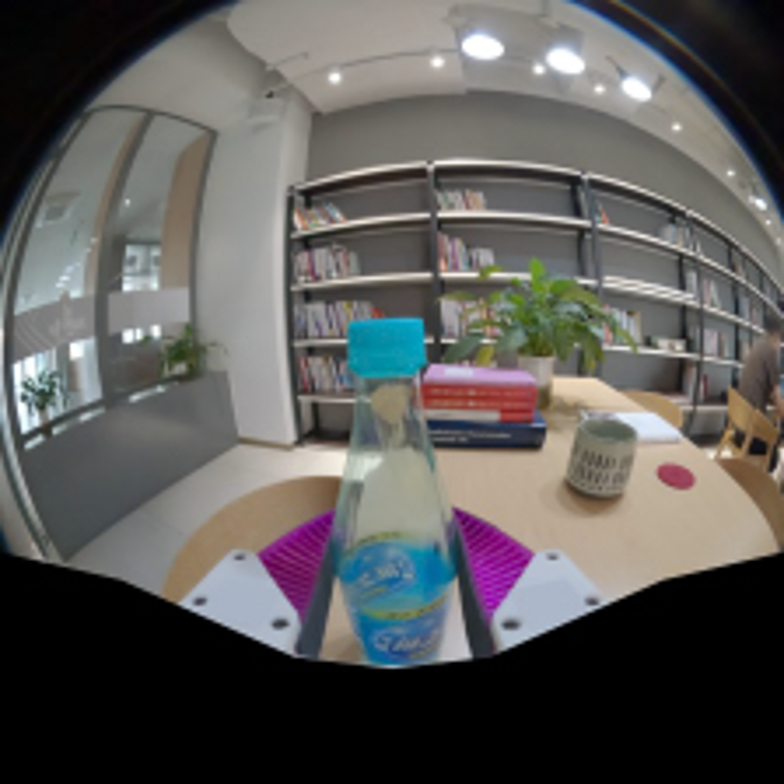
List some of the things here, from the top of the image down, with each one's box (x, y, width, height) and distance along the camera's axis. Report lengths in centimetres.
green potted plant: [441, 259, 196, 151]; 58.5 cm
green potted plant: [161, 326, 59, 56]; 200.0 cm
dark blue book: [427, 413, 119, 35]; 52.3 cm
grey ceramic cup: [567, 420, 70, 77]; 30.1 cm
wooden chair: [161, 476, 179, 126]; 40.0 cm

